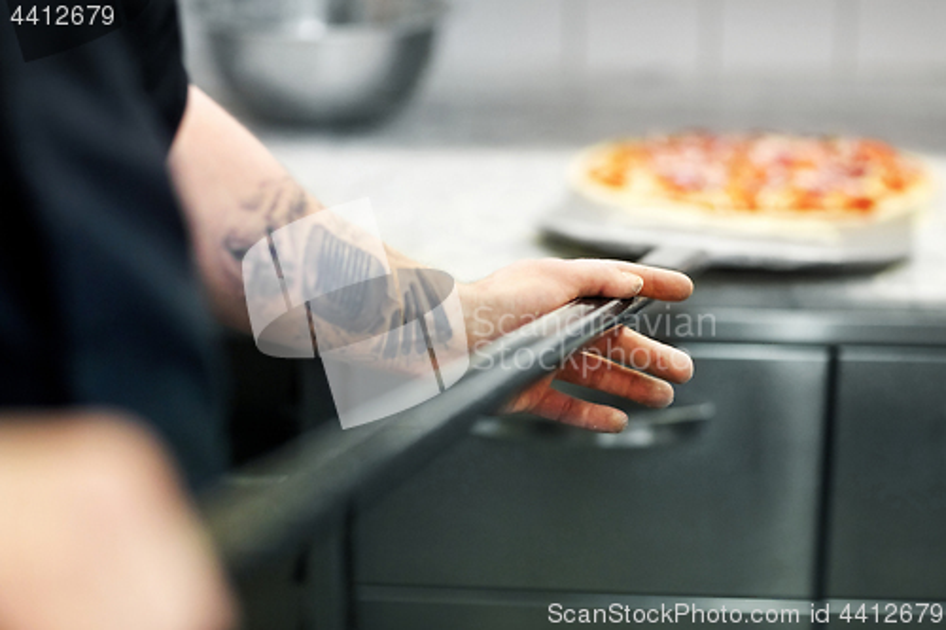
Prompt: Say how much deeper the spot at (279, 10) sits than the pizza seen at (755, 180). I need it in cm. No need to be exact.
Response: 35

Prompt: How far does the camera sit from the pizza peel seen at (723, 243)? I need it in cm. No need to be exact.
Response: 114

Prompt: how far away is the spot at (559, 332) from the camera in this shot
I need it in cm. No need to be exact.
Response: 69

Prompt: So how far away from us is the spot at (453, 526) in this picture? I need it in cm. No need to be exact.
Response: 99

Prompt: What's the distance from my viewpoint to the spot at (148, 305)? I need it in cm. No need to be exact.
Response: 79

